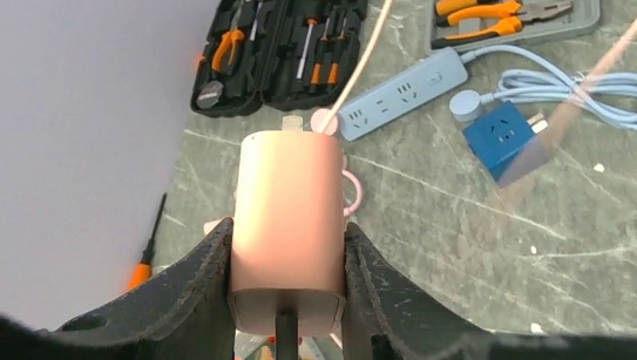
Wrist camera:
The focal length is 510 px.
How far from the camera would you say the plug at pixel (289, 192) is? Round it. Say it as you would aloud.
twelve centimetres
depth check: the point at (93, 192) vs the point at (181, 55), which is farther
the point at (181, 55)
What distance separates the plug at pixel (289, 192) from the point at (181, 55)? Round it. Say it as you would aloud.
eighty-two centimetres
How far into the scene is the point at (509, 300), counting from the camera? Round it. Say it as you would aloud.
fifty-one centimetres
